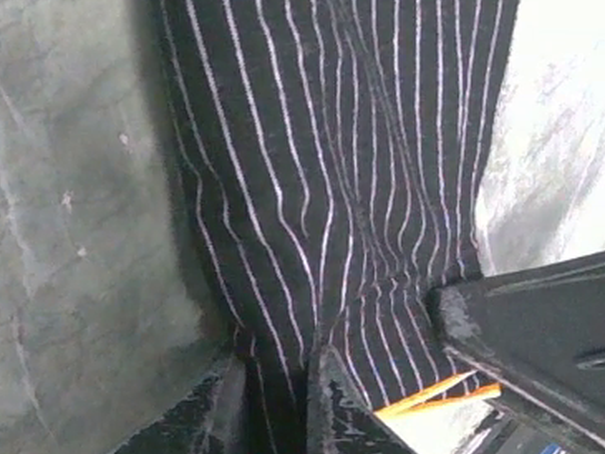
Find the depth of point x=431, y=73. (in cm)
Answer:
Depth: 15.7 centimeters.
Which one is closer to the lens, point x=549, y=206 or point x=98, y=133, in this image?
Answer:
Going with point x=98, y=133.
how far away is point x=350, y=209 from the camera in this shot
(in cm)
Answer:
Around 14.7 centimeters.
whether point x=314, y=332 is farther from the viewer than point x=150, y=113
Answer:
yes
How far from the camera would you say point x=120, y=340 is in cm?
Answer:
It's about 12.9 centimeters away.
